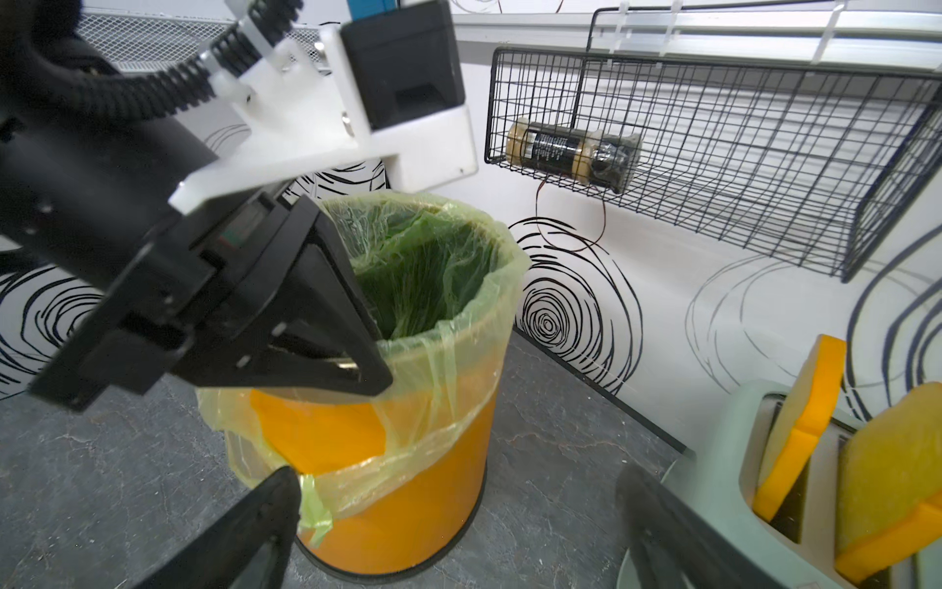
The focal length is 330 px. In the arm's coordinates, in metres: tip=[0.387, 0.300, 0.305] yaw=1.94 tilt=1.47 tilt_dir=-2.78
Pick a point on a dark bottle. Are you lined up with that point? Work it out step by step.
Dark bottle: at (570, 148)
Going straight down, the gripper lands: below the picture
Offset right in the picture ≈ 0.084 m
Offset up in the picture ≈ 0.231 m
Picture right, in the arm's axes = (cos(yaw), sin(yaw)) = (cos(1.94), sin(1.94)) = (-0.361, 0.933)
Picture up, in the arm's axes = (-sin(yaw), cos(yaw)) = (-0.933, -0.361)
Move = offset right · picture right + offset up · picture up = 0.084 · (-0.361, 0.933) + 0.231 · (-0.933, -0.361) = (-0.246, -0.005) m
New position = tip + move = (0.387, 0.300) + (-0.246, -0.005) = (0.141, 0.295) m
Length of the move = √((-0.246)² + (-0.005)²) = 0.246 m
Lined up (within 0.02 m)? 0.246 ≥ 0.02, so no
